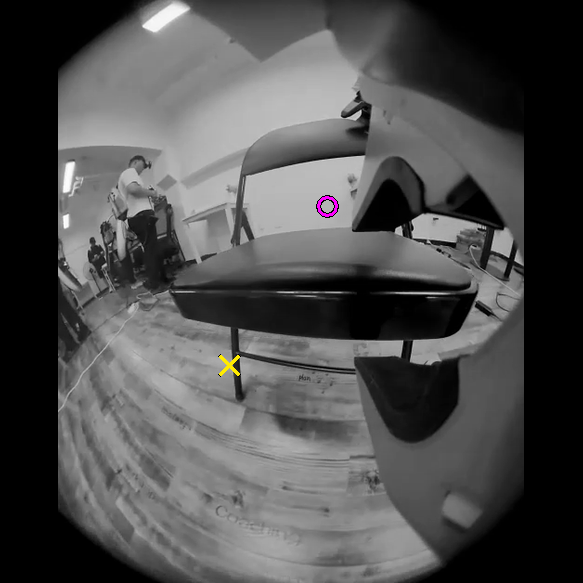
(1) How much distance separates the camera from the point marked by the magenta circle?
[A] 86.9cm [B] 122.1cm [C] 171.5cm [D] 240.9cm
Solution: C
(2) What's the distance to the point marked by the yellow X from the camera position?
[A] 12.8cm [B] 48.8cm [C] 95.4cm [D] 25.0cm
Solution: B
